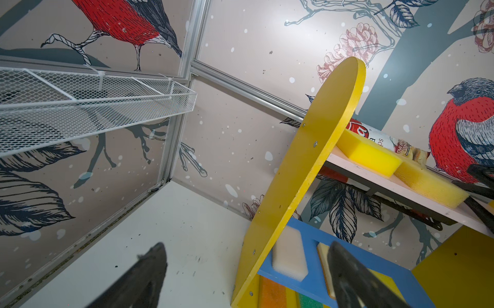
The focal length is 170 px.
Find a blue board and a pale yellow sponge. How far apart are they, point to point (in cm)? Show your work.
Blue board: at (311, 287), depth ~ 36.7 cm
Pale yellow sponge: at (426, 183), depth ~ 26.6 cm
Offset in the image plane ~ 26.3 cm
Depth offset = 36.7 - 26.6 = 10.1 cm
Distance = sqrt(offset in the image plane**2 + depth offset**2) = sqrt(26.3**2 + 10.1**2) = 28.2 cm
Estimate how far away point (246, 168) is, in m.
0.661
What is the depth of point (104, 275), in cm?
37.1
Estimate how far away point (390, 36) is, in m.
0.462
